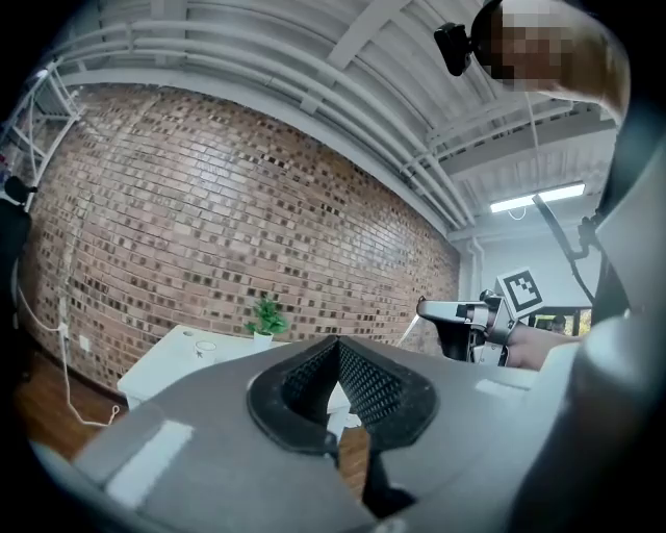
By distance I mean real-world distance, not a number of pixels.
Between point (x=332, y=279) and point (x=191, y=306), the distance is 92 centimeters.
The distance separating point (x=447, y=297) and point (x=258, y=124) is roughly 330 centimeters.
Measured point to point, point (x=216, y=288) and point (x=450, y=283) are 313 centimeters apart.
Checking point (x=191, y=306) against point (x=303, y=310), the one with less depth is point (x=191, y=306).
Comparing point (x=216, y=288) with point (x=447, y=297), the nearer to the camera is point (x=216, y=288).
Checking point (x=450, y=283) against point (x=258, y=124), the one with less depth is point (x=258, y=124).
The depth at point (x=332, y=279) is 116 centimeters.
